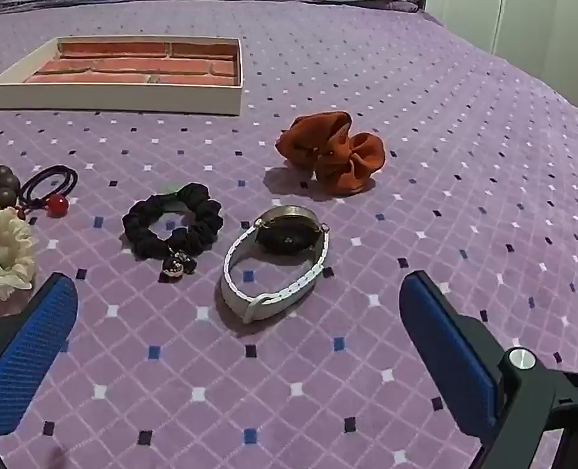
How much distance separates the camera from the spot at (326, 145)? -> 297 millimetres.
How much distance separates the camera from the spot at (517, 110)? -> 566 millimetres.
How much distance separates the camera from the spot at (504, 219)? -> 317 millimetres.
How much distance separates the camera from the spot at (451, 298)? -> 247 millimetres.
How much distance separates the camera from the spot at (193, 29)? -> 722 millimetres.
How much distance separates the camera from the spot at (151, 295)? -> 222 millimetres.
